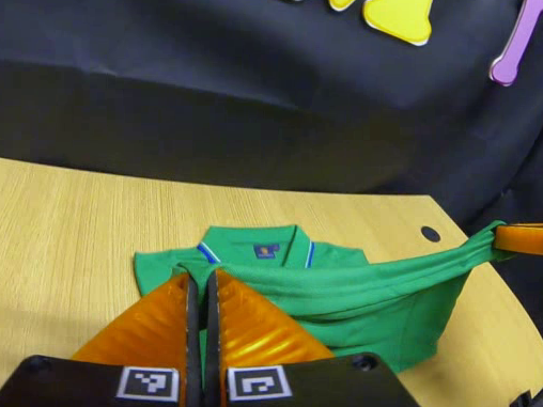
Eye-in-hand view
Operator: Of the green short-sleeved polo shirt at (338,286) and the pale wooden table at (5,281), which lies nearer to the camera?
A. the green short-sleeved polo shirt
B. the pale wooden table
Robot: A
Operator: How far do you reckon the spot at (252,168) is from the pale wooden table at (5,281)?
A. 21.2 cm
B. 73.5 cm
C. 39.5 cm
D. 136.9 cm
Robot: C
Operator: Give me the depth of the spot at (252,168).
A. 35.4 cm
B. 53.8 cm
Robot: B
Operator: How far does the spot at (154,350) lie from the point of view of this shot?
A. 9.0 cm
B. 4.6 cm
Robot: A
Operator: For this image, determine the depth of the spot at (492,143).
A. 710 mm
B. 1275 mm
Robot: A
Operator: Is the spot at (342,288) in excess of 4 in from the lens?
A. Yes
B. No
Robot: A
